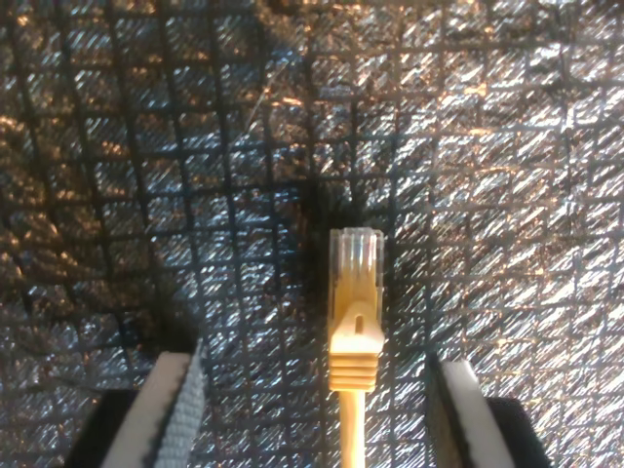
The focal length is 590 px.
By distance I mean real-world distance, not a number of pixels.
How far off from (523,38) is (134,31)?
0.076m

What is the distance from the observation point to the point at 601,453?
0.163 m

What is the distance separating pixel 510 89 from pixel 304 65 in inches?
1.72

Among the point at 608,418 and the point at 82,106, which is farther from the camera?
the point at 608,418

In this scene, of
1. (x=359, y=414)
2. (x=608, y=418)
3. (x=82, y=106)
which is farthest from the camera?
(x=608, y=418)

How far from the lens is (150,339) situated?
135 mm

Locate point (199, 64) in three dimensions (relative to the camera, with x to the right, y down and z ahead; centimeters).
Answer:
(-2.3, -3.2, 11.4)

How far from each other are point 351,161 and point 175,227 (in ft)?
0.131

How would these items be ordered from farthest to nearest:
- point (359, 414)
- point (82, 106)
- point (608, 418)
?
point (608, 418), point (359, 414), point (82, 106)

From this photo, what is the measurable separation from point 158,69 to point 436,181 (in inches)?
2.45

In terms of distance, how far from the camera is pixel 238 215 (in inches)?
5.02

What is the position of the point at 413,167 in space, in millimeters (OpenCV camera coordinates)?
(21, -14, 129)

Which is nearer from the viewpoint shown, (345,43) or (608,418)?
(345,43)

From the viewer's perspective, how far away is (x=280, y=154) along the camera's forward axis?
0.406 ft

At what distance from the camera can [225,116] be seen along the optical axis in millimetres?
119

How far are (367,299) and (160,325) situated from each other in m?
0.047

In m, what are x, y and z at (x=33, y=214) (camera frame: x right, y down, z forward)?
(-0.057, -0.003, 0.120)

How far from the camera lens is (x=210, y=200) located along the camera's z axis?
0.410 ft

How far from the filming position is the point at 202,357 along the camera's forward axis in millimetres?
139

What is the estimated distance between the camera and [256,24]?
11.3 centimetres

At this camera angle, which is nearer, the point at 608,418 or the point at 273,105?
the point at 273,105

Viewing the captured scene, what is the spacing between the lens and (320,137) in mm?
124
